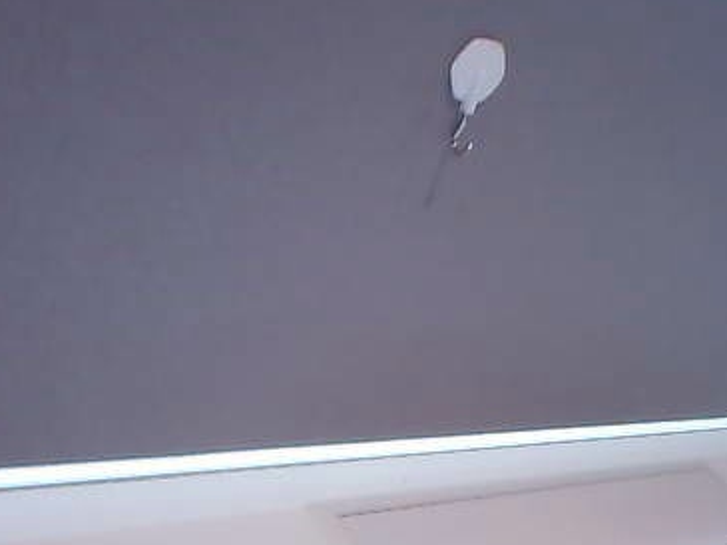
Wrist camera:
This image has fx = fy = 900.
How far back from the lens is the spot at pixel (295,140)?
393 mm
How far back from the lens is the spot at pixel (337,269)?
446 mm
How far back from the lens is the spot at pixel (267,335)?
448 mm
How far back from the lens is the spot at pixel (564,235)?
516 mm
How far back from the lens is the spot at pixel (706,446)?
749 mm
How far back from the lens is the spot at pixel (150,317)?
407 mm
